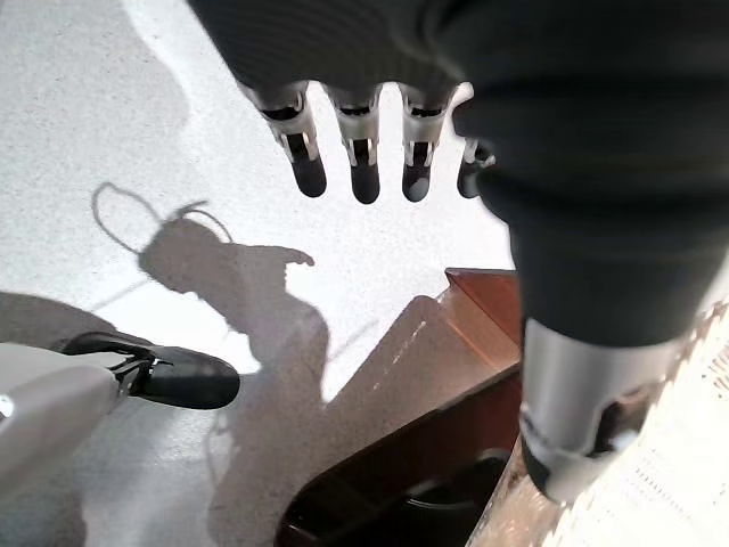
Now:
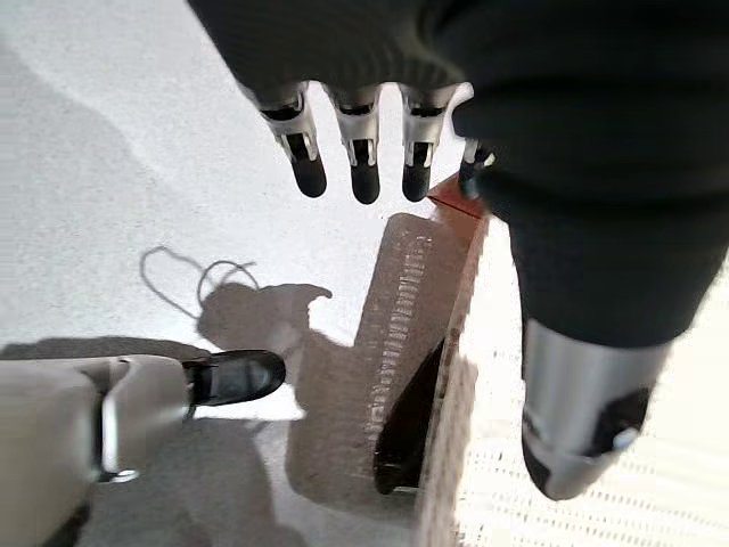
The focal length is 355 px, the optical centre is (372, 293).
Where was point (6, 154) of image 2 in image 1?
[69, 76]
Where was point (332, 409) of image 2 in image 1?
[265, 447]
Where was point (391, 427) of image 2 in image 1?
[314, 489]
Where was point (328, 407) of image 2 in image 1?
[263, 443]
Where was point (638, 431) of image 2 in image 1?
on the gripper
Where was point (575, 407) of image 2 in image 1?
on the gripper
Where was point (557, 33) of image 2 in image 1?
on the gripper
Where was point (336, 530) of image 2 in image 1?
out of view
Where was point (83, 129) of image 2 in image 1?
[154, 84]
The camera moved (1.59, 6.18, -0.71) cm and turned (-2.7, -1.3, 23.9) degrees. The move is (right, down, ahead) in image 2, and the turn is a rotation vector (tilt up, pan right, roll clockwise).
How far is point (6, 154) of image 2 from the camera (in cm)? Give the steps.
In image 1: (69, 76)
Lens distortion: small
Corrected for the turn = (69, 76) rotated by (2.7, 1.3, -23.9) degrees = (12, 200)
Parallax in y = 200 - 154 = 46 px
Pixels from centre = 200 - 293 = -93 px
Depth = (focal length * move down - pixels from centre * move ahead) / parallax = (355 * 6.18 - (-93) * (-0.71)) / 46 = (2193.9 - 66.03) / 46 = 2127.87 / 46 = 46.3 cm
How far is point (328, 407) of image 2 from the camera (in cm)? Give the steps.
In image 1: (263, 443)
Lens distortion: small
Corrected for the turn = (263, 443) rotated by (2.7, 1.3, -23.9) degrees = (338, 452)
Parallax in y = 452 - 407 = 45 px
Pixels from centre = 452 - 293 = 159 px
Depth = (focal length * move down - pixels from centre * move ahead) / parallax = (355 * 6.18 - 159 * (-0.71)) / 45 = (2193.9 - (-112.89)) / 45 = 2306.79 / 45 = 51.3 cm
